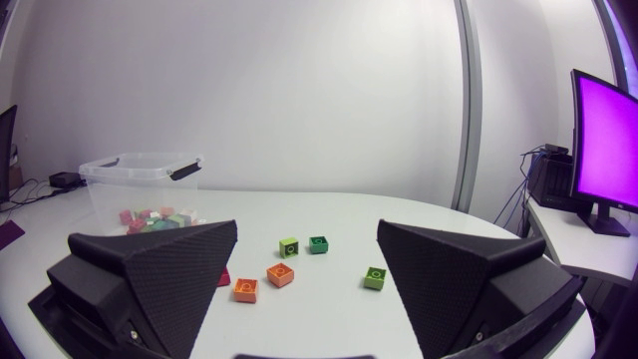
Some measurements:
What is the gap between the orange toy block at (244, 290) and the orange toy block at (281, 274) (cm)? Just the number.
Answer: 2.5
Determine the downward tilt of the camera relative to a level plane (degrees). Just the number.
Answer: 15
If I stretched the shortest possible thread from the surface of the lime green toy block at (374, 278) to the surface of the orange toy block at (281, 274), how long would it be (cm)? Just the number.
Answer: 10.9
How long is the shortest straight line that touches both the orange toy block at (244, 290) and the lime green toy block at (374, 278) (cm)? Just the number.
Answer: 16.3
